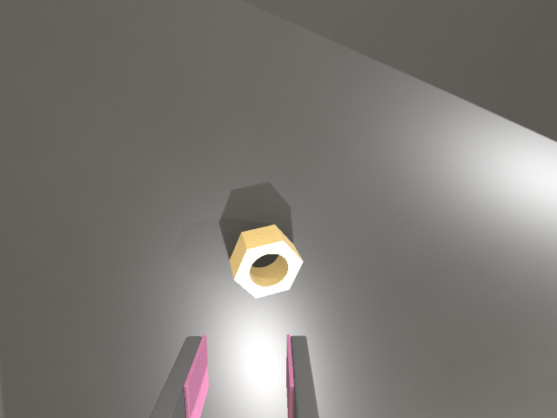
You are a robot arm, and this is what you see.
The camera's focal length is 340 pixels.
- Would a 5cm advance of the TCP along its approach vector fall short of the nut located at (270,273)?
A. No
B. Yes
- B
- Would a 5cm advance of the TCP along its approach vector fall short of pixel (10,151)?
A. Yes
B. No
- A
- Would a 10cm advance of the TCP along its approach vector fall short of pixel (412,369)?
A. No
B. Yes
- B
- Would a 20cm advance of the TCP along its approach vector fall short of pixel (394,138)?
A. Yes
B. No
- B
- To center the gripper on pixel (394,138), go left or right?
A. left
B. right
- B
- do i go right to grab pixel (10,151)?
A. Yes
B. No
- B
